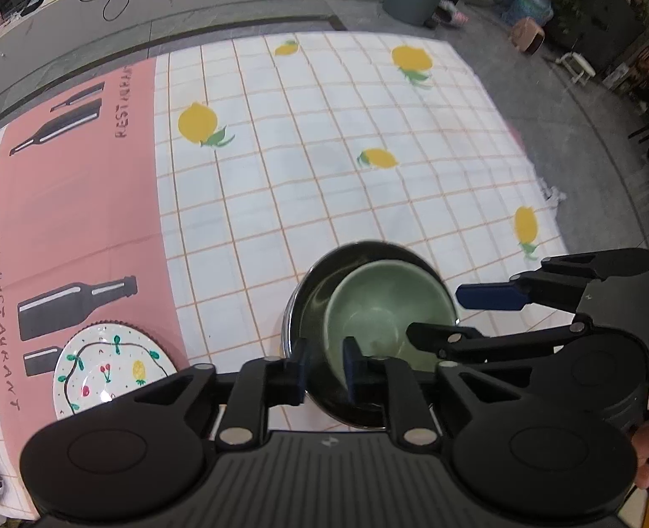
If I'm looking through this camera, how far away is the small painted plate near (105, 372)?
22.0 centimeters
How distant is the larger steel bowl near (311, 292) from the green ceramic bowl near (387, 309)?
5.0 centimeters
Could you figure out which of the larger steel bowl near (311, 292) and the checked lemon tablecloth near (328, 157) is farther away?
the checked lemon tablecloth
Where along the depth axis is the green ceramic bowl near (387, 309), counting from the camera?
19.8 centimeters
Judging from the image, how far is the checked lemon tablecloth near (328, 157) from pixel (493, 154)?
26.4 centimeters
